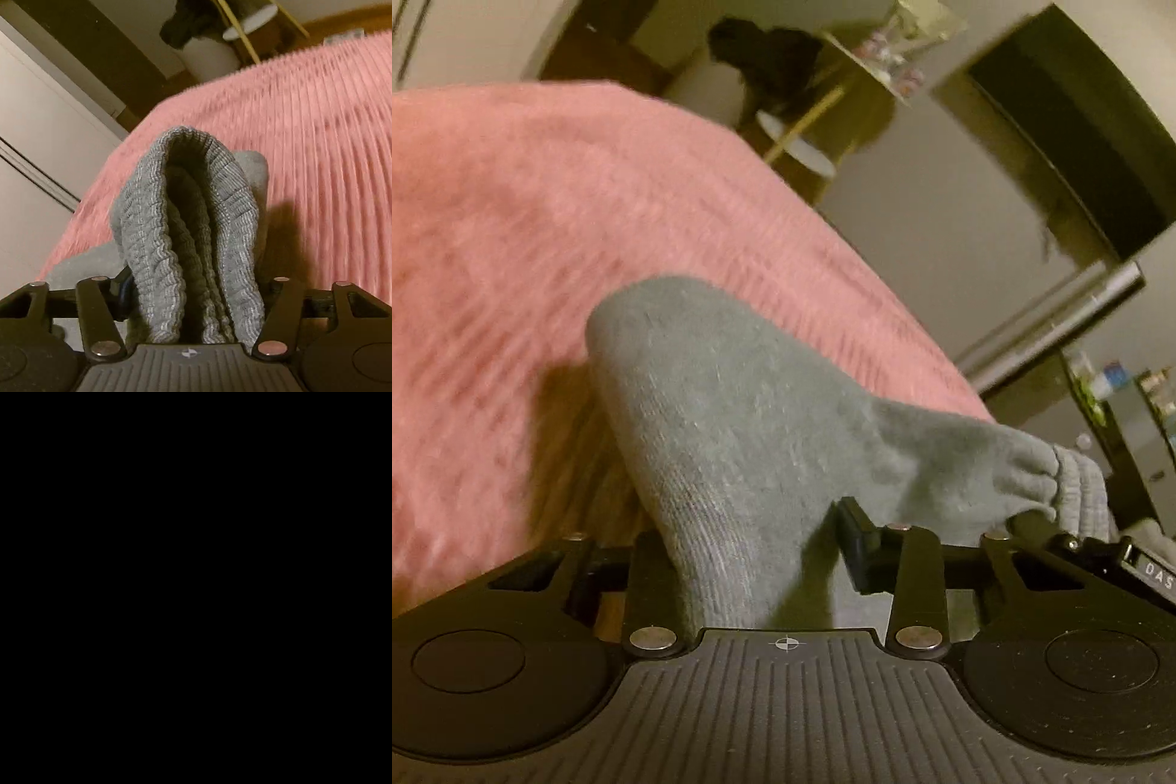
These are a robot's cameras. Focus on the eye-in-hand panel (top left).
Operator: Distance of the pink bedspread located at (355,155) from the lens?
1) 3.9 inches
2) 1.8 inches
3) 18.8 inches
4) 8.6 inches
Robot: 4)
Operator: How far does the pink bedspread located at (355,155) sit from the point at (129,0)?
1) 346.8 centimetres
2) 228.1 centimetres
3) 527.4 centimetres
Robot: 2)
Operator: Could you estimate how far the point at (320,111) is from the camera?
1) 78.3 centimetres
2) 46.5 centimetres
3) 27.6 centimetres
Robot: 3)
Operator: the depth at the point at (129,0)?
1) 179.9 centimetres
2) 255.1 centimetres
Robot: 1)
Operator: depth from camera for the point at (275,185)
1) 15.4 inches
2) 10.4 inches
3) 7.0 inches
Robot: 2)
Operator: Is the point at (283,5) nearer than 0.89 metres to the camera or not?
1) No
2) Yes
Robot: 1)
